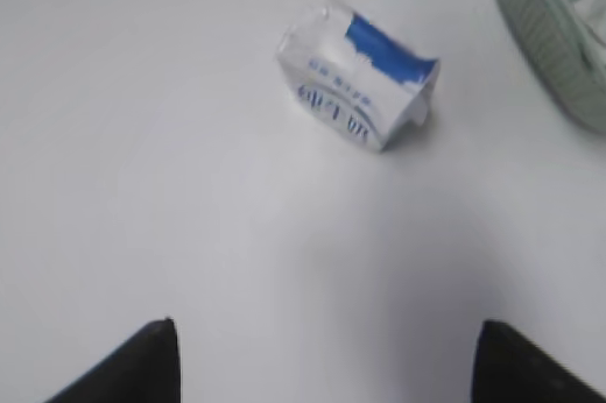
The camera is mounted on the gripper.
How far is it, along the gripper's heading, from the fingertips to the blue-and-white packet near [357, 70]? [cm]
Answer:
The blue-and-white packet near [357, 70]: 15.1 cm.
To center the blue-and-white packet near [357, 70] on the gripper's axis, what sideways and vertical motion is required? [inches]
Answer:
The gripper should go 0.6 in right and 1.6 in up.
